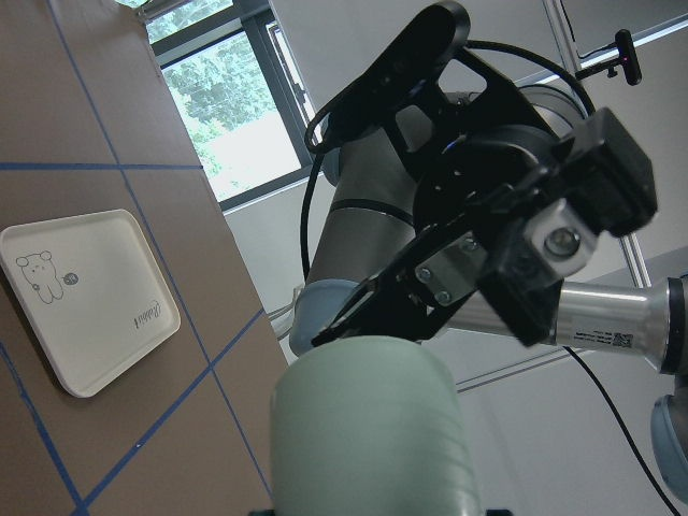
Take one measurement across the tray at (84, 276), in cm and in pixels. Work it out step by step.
Actual span ≈ 22.4 cm
Edges: (57, 220), (130, 366)
Span in the image = √((130 - 57)² + (366 - 220)²) = 163 px
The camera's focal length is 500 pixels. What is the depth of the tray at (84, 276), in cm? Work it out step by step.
Depth = focal length · actual span / span in the image = 500 · 22.4 / 163 = 68.7 cm
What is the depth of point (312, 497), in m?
0.129
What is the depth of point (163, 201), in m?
1.001
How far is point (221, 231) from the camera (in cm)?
124.6
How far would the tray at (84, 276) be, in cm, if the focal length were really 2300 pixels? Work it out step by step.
Depth = focal length · actual span / span in the image = 2300 · 22.4 / 163 = 316.1 cm
